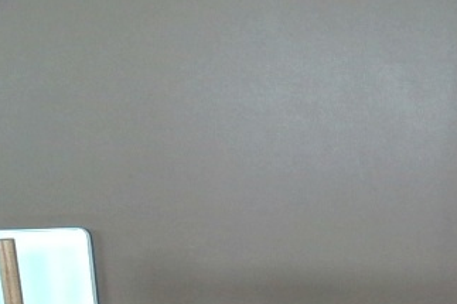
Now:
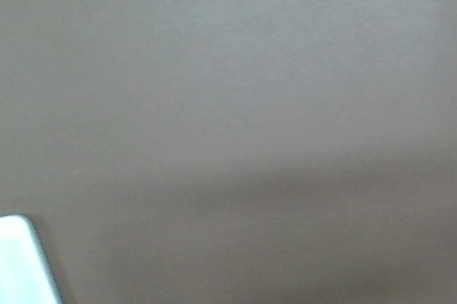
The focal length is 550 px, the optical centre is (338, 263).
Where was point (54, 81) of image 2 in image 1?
[137, 127]
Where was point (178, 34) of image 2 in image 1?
[242, 107]
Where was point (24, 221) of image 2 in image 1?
[85, 234]
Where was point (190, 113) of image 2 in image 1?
[238, 169]
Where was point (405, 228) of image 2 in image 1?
[400, 290]
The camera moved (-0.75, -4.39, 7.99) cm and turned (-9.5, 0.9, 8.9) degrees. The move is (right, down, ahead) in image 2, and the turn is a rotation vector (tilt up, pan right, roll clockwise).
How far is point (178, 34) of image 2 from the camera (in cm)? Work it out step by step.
Same point in image 1: (242, 107)
Lens distortion: small
With the camera's turn undone = (242, 107) rotated by (9.5, -0.9, -8.9) degrees = (195, 21)
Parallax in x = 195 - 178 = 17 px
Pixels from centre = 195 - 338 = -143 px
Depth = (focal length * move right - pixels from centre * move ahead) / parallax = (550 * (-0.75) - (-143) * 7.99) / 17 = (-412.5 - (-1142.57)) / 17 = 730.07 / 17 = 42.9 cm
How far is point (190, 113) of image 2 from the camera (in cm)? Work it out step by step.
Same point in image 1: (238, 169)
Lens distortion: small
With the camera's turn undone = (238, 169) rotated by (9.5, -0.9, -8.9) degrees = (204, 90)
Parallax in y = 90 - 113 = -23 px
Pixels from centre = 90 - 263 = -173 px
Depth = (focal length * move down - pixels from centre * move ahead) / parallax = (550 * (-4.39) - (-173) * 7.99) / (-23) = (-2414.5 - (-1382.27)) / (-23) = -1032.23 / (-23) = 44.9 cm
